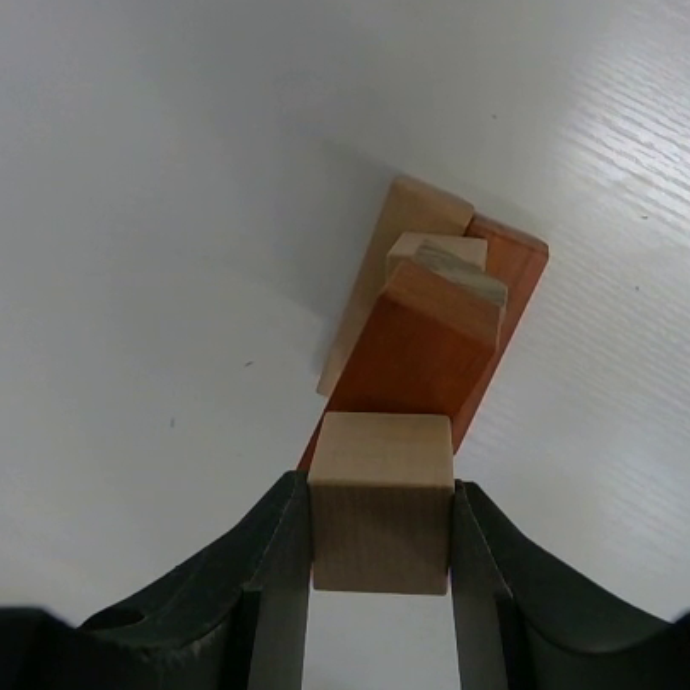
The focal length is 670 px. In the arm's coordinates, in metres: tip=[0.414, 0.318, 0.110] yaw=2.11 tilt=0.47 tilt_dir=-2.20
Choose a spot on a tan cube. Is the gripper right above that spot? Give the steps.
Tan cube: pixel (384, 465)
Spot straight below the gripper: (378, 487)
Gap right in the picture ≈ 0.003 m
Gap up in the picture ≈ 0.011 m
Picture right, in the arm's axes = (cos(yaw), sin(yaw)) = (cos(2.11), sin(2.11)) = (-0.513, 0.858)
Picture up, in the arm's axes = (-sin(yaw), cos(yaw)) = (-0.858, -0.513)
Move = gap right × picture right + gap up × picture up = 0.003 × (-0.513, 0.858) + 0.011 × (-0.858, -0.513) = (-0.011, -0.003) m
Goal = tip + move = (0.414, 0.318) + (-0.011, -0.003) = (0.403, 0.315) m
Distance to move = √((-0.011)² + (-0.003)²) = 0.011 m
Lined up (within 0.02 m)? 0.011 < 0.02, so yes
